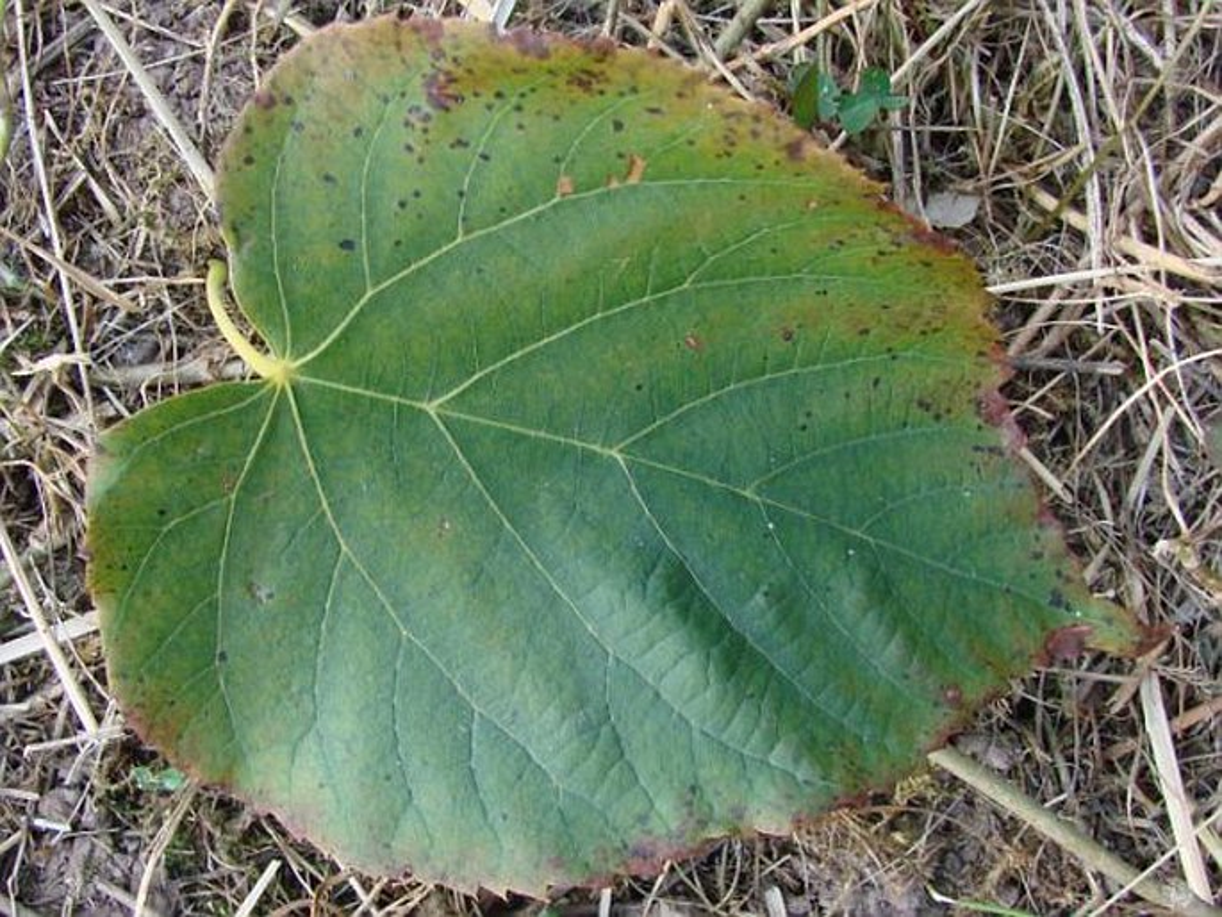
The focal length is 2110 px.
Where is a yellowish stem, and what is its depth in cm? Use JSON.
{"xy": [236, 336], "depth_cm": 26.1}
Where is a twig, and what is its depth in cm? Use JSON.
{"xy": [1069, 837], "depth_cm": 28.4}
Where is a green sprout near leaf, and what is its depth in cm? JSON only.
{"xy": [839, 100], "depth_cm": 28.7}
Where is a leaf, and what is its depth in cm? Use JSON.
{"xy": [568, 470], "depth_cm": 25.8}
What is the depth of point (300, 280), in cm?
25.9
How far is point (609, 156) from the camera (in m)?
0.252
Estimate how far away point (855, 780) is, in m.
0.255
